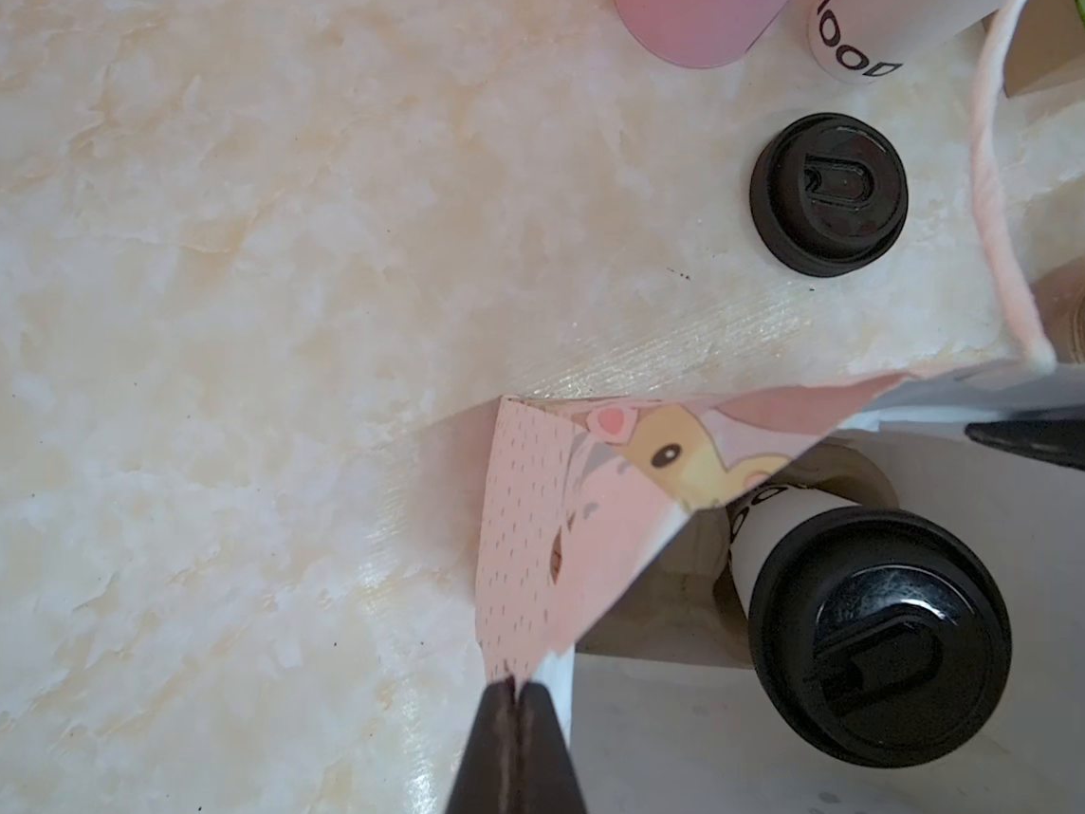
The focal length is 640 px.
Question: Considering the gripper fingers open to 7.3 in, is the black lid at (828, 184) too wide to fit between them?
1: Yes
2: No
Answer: 2: No

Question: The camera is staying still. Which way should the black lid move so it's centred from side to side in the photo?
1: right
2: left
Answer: 2: left

